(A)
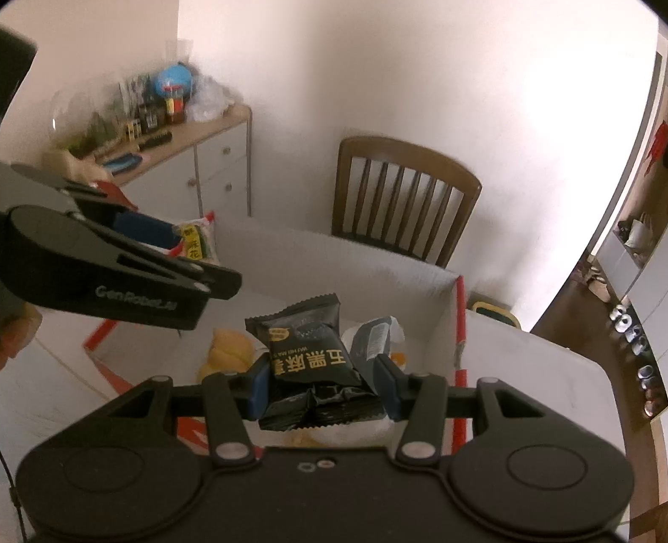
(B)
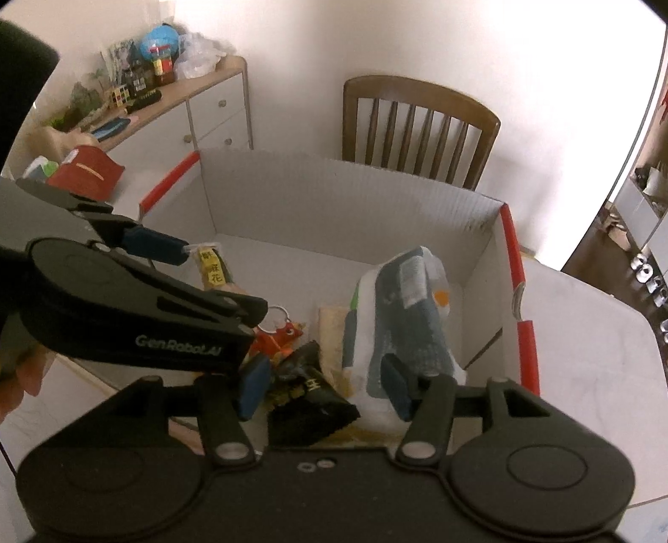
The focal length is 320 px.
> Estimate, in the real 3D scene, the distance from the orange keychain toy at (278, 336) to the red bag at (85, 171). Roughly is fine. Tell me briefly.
Close to 16 inches.
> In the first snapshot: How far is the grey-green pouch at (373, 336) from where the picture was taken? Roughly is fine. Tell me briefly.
Looks like 10 inches.
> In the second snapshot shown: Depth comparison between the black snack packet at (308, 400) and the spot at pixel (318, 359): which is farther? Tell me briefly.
Farther: the spot at pixel (318, 359)
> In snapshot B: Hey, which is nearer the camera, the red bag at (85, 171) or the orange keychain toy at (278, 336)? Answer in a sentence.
The orange keychain toy is the nearer one.
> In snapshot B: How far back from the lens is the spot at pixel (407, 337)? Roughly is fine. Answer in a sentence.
That's 7 inches.
